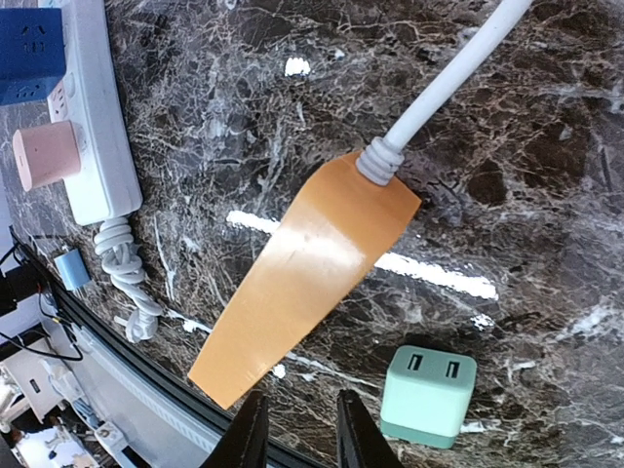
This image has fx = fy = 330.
Which one's nearer, the spot at pixel (77,366) or the spot at pixel (416,365)? The spot at pixel (416,365)
Between the spot at pixel (416,365) and the spot at pixel (77,366), what's the distance in cm? No need to be exact. 74 cm
Distance of the spot at pixel (69,284) from the lens in cm? No need to be exact. 32 cm
depth of the spot at pixel (434,370)
I need it in cm. No need to be exact. 13 cm
